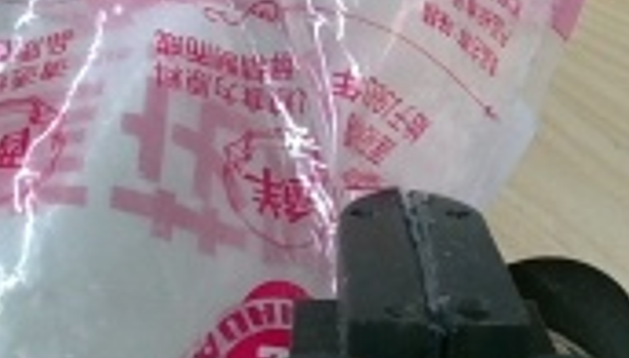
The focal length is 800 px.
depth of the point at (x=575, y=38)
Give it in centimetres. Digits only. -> 31.8
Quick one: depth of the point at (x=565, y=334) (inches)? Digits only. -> 5.4
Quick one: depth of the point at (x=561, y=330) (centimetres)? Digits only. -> 13.8
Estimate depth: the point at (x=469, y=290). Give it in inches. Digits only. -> 3.4
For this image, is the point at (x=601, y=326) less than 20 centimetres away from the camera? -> yes
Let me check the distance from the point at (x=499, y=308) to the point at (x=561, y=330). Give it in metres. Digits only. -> 0.062
